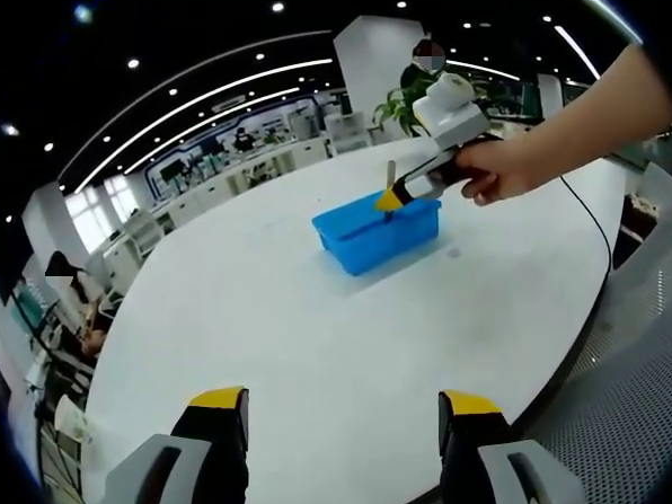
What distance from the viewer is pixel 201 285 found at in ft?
1.359

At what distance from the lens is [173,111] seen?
3.274 metres

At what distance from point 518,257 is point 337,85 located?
19.616 feet

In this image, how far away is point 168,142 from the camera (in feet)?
13.843

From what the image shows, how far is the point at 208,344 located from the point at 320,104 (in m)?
5.817

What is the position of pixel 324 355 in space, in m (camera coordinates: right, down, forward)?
(-0.012, 0.103, 0.222)

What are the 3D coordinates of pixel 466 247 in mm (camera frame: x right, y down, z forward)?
(184, -10, 302)

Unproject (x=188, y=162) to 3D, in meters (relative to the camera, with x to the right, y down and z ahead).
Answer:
(-3.424, -2.159, 4.520)

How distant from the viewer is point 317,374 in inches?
8.06

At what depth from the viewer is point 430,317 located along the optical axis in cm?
22.5

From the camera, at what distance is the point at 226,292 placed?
1.206ft

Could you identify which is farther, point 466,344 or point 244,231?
point 244,231

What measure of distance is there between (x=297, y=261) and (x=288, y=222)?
180mm

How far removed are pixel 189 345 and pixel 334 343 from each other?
8.76 inches

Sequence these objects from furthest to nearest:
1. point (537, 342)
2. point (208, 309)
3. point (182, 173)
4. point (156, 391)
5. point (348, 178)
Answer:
point (182, 173) → point (348, 178) → point (208, 309) → point (156, 391) → point (537, 342)

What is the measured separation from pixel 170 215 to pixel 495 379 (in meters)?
3.036

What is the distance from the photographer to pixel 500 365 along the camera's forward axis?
6.08 inches

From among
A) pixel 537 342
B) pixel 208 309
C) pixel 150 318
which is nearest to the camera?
pixel 537 342

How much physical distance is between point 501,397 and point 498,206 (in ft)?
1.196

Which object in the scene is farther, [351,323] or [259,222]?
[259,222]

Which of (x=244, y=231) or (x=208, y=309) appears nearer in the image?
(x=208, y=309)

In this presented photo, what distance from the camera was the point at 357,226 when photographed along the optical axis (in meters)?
0.404

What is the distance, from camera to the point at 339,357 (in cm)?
21.5
